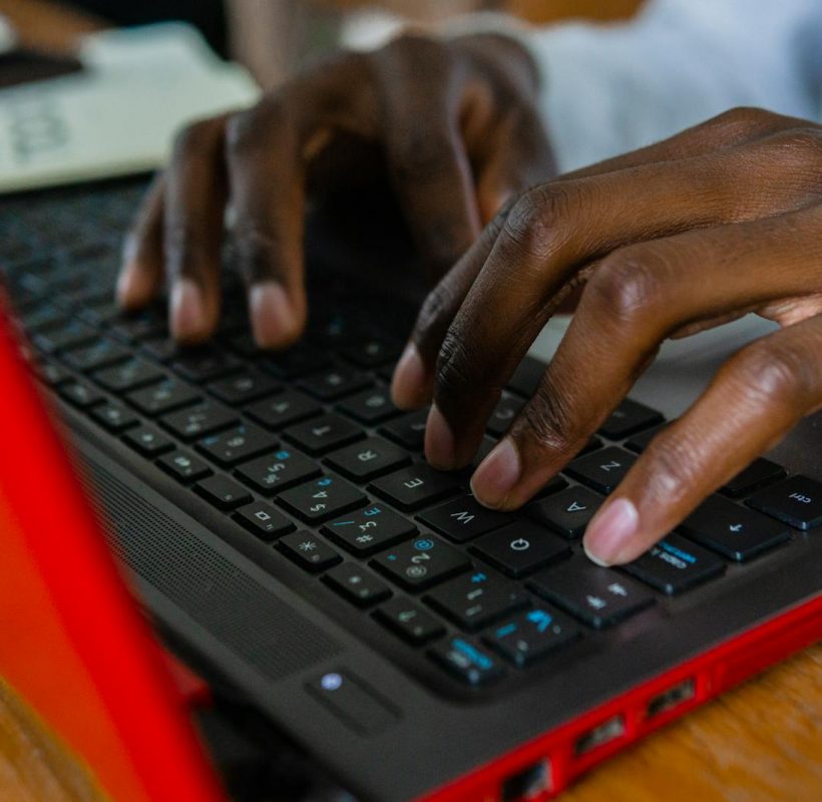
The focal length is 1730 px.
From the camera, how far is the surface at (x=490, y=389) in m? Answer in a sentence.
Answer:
The surface at (x=490, y=389) sits 0.370 metres from the camera.
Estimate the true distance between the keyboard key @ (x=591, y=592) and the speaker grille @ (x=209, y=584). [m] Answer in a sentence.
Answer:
The distance from the keyboard key @ (x=591, y=592) to the speaker grille @ (x=209, y=584) is 0.074 metres.
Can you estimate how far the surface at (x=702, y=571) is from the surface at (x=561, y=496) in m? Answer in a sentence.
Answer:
The surface at (x=702, y=571) lies at a distance from the surface at (x=561, y=496) of about 0.042 metres.
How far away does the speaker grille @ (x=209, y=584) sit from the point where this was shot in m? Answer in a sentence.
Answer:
In this image, the depth of the speaker grille @ (x=209, y=584) is roughly 0.333 metres.
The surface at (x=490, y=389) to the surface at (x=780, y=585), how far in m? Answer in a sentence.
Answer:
The surface at (x=780, y=585) lies at a distance from the surface at (x=490, y=389) of about 0.081 metres.
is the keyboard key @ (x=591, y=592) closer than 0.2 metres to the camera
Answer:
No.
